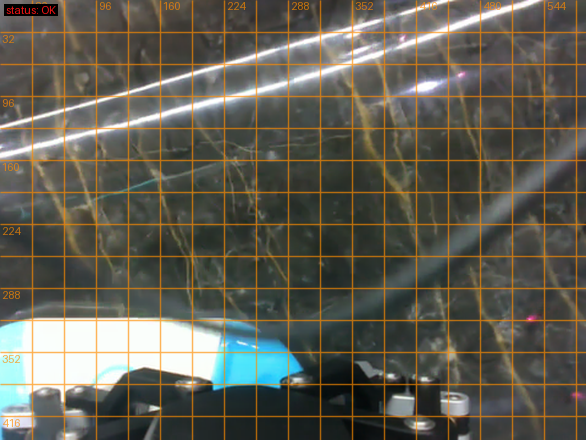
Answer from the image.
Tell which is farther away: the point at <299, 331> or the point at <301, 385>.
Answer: point at <299, 331>
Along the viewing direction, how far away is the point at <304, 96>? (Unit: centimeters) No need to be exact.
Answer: 25
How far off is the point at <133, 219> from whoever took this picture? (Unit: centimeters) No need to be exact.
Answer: 25
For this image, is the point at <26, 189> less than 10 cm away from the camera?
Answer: no
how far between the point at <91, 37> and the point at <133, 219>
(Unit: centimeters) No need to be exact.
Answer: 9
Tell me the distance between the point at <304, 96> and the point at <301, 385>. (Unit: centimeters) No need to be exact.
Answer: 15
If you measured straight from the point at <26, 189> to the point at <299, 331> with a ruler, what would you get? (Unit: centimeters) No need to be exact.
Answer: 14
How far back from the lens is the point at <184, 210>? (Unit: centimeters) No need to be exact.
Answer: 26
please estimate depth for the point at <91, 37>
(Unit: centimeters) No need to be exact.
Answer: 25
